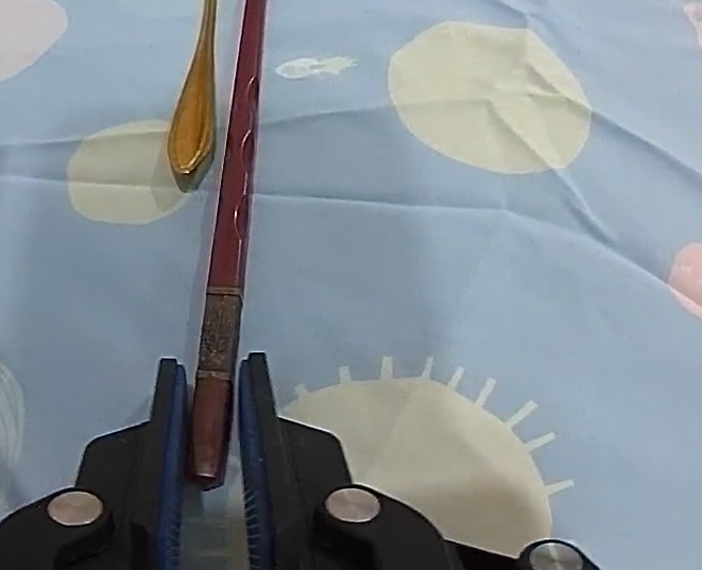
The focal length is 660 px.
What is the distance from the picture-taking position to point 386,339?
0.435ft

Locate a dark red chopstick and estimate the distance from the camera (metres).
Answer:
(247,58), 0.168 metres

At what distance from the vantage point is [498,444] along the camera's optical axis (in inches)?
4.84

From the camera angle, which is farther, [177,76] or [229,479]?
[177,76]

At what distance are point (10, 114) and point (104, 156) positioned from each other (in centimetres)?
3.7

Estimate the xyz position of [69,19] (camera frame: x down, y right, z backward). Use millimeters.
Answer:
(-82, -85, -178)

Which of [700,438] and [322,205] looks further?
[322,205]

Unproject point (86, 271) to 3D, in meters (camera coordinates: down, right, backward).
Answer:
(-0.003, -0.059, -0.139)

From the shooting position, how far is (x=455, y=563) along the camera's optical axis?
0.075 metres

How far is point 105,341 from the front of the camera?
0.434 feet

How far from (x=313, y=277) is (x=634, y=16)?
5.03 inches

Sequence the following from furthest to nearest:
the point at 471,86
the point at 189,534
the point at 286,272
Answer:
the point at 471,86 → the point at 286,272 → the point at 189,534

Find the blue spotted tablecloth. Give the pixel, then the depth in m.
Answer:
(635,248), 0.141 m

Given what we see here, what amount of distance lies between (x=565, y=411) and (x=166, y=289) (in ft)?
0.287

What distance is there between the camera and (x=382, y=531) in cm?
7.6

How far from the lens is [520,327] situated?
133 millimetres

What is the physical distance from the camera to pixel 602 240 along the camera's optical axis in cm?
14.2

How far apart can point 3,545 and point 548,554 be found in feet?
0.212

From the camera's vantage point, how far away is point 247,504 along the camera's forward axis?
88 millimetres
